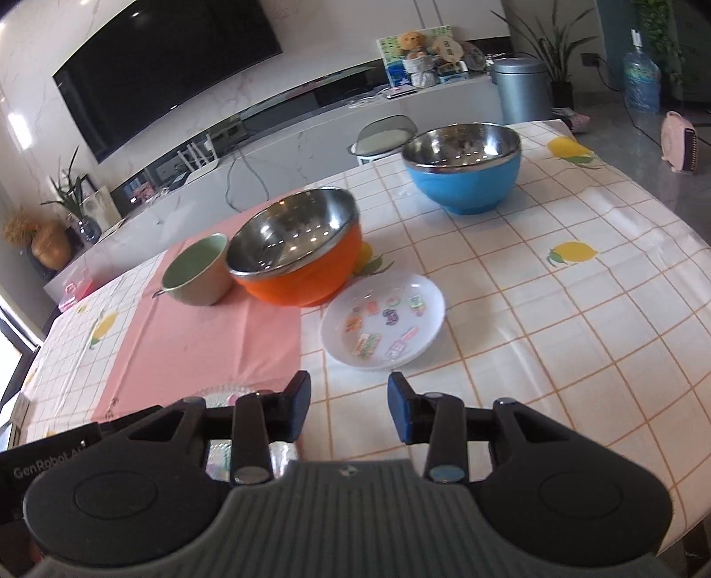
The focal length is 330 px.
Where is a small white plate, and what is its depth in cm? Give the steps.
Position in the image: (382, 327)
Edge pixels: (321, 339), (445, 305)
Size in the image = sqrt((445 - 321)^2 + (339 - 305)^2) = 129 px
Physical size ≈ 9.5 cm
Depth = focal length * physical size / size in the image = 330 * 9.5 / 129 = 24.3 cm
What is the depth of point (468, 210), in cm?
30.6
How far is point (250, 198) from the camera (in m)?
1.49
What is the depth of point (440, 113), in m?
1.28
